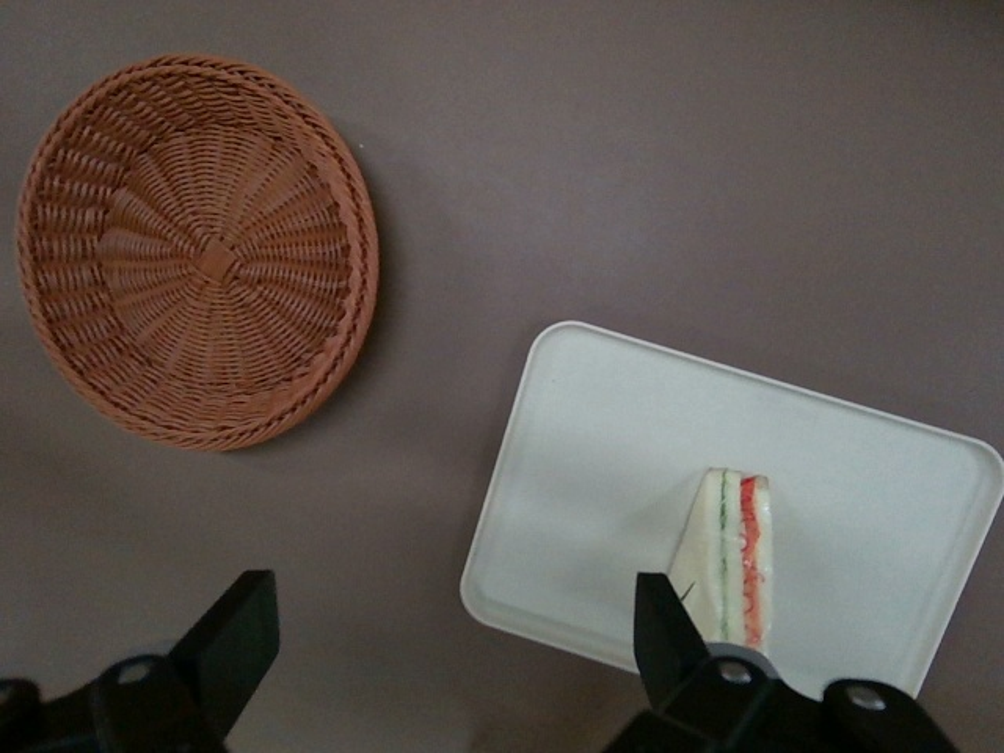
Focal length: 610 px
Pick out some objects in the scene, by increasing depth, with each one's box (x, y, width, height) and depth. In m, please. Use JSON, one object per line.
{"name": "sandwich wedge", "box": [670, 467, 103, 186], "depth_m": 0.459}
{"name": "white rectangular tray", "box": [461, 322, 543, 375], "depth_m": 0.478}
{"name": "brown wicker basket", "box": [17, 56, 361, 394], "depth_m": 0.497}

